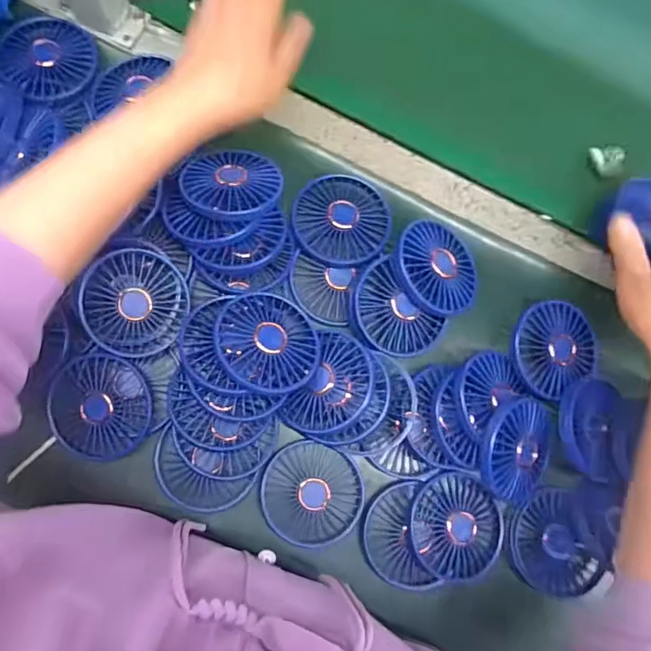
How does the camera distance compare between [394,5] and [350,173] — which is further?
[394,5]

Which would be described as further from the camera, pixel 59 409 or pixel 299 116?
pixel 299 116

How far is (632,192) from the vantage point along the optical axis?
507 millimetres

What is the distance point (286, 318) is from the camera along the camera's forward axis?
0.436 metres

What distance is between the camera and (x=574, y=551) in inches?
18.51

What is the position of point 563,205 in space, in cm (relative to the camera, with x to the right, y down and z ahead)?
(29.1, -14.9, 69.7)

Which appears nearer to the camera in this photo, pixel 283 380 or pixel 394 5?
pixel 283 380

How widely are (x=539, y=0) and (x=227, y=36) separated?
462 millimetres

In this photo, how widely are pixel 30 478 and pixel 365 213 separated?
14.52 inches

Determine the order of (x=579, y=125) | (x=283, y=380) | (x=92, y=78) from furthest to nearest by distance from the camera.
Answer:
(x=579, y=125) → (x=92, y=78) → (x=283, y=380)

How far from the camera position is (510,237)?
1.652 ft

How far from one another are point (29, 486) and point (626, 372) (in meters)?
0.551

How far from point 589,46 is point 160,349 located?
0.593m

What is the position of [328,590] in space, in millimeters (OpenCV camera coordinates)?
(0, 175, 339)

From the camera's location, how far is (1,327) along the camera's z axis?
0.930 ft

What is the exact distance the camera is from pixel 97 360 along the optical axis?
1.346ft

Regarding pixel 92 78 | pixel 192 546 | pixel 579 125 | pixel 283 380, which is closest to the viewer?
pixel 192 546

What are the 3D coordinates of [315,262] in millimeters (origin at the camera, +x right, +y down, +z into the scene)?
(-12, -55, 465)

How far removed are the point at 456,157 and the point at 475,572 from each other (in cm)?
52.3

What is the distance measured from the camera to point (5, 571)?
0.694 ft

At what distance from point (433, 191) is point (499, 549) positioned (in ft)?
1.053

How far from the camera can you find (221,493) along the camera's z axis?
42.8 centimetres

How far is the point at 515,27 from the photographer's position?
66.1 cm
